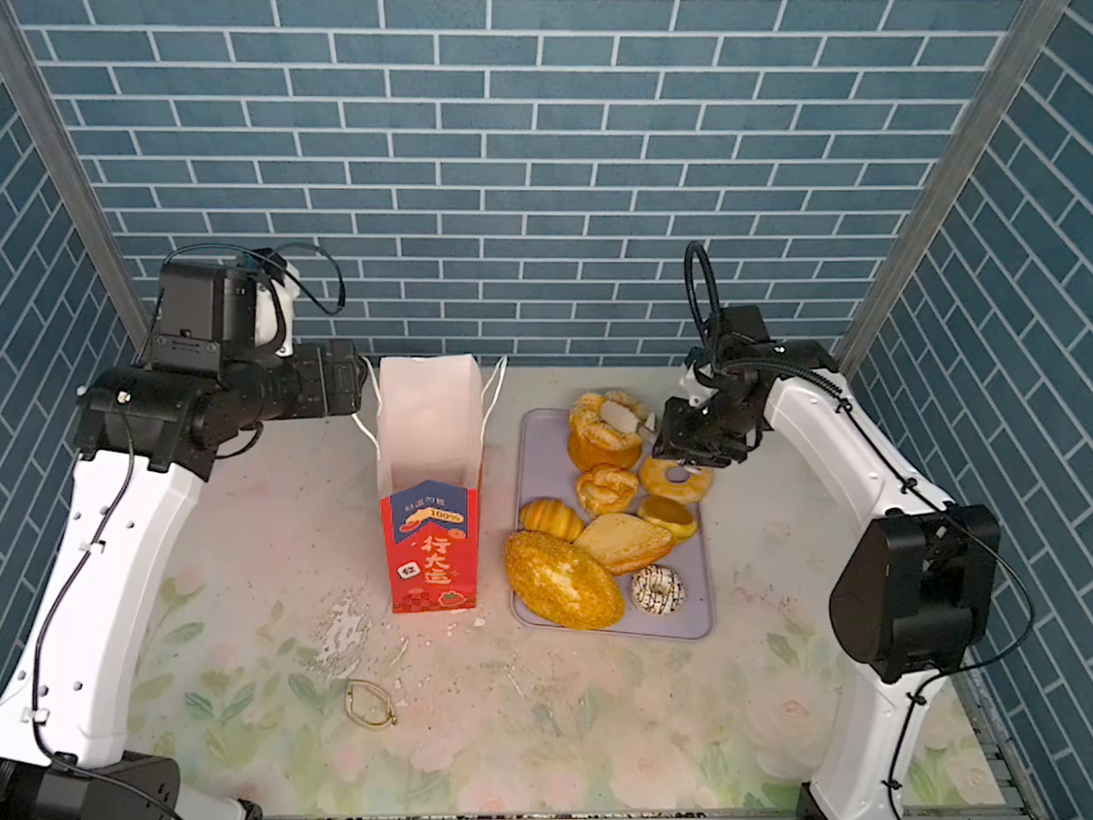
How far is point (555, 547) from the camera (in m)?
0.934
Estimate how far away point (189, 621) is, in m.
0.952
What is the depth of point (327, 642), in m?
0.927
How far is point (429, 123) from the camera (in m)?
0.944
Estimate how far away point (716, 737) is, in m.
0.851
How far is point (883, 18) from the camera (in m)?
0.854
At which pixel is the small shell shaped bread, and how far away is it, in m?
(602, 488), 1.034 m
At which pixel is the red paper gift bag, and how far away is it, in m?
(430, 402), 0.930 m
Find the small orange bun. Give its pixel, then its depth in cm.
(668, 513), 98.7 cm
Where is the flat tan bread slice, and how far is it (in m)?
(623, 543), 0.972 m
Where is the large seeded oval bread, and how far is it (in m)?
(551, 576), 0.907 m
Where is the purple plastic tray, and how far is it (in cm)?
(546, 466), 111.2 cm
